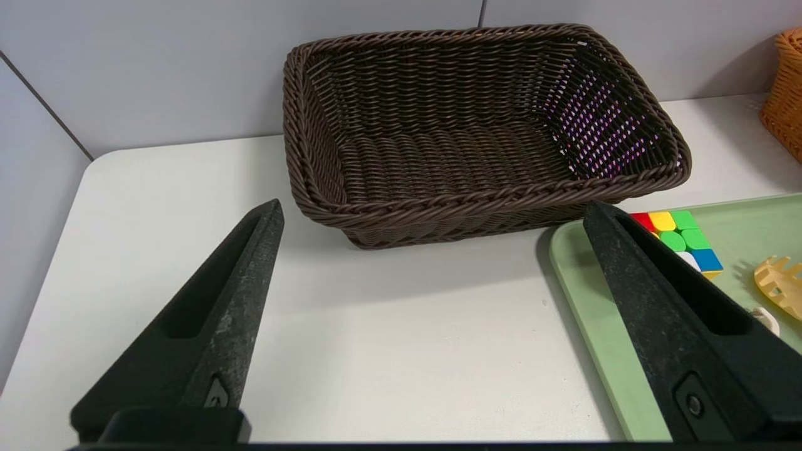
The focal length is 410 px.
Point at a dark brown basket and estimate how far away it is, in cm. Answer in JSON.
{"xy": [438, 144], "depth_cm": 42.3}
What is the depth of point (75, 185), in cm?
40.2
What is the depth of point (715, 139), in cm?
45.5
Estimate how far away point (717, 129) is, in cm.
46.5
